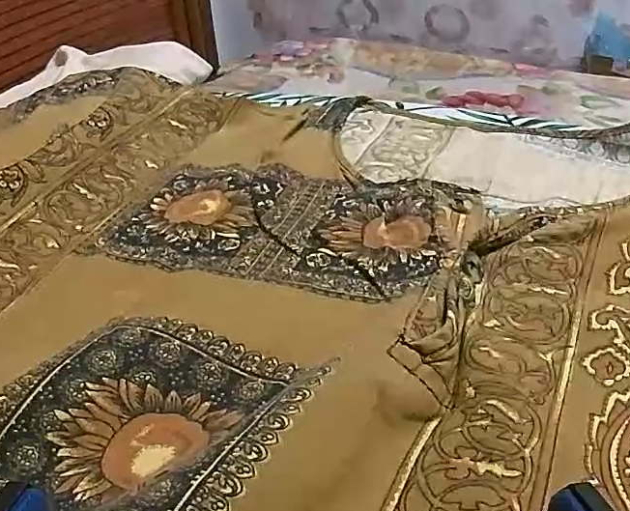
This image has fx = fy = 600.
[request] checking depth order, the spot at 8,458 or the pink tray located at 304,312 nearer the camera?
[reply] Not visible.
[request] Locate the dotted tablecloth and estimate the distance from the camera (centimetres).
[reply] Not in frame.
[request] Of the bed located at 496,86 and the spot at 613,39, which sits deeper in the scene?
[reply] spot at 613,39
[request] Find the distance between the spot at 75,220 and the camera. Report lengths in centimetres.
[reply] 33.1
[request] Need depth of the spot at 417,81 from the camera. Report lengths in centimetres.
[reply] 134.8
